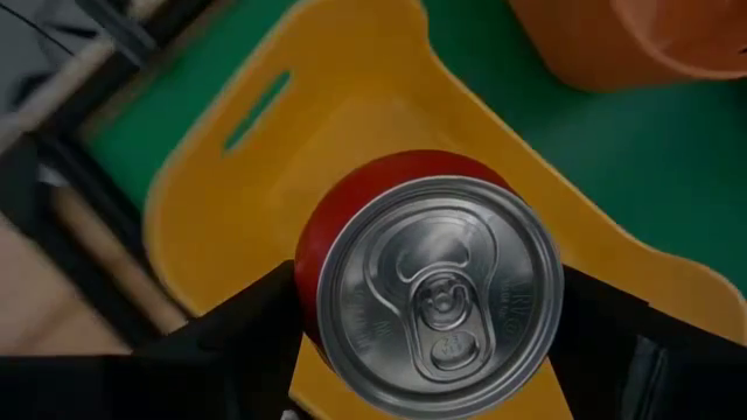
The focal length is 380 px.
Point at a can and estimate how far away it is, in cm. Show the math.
Position in the image: (428, 272)
Opposite edges: (336, 184), (521, 387)
Span in the image = sqrt((521 - 336)^2 + (387 - 184)^2) = 275 px
Real span ≈ 6.1 cm
Depth = focal length * real span / span in the image = 380 * 6.1 / 275 = 8.4 cm
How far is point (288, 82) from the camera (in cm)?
21.9
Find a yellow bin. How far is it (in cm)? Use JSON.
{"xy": [371, 100], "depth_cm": 29.3}
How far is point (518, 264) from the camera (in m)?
0.082
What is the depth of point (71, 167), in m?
0.288
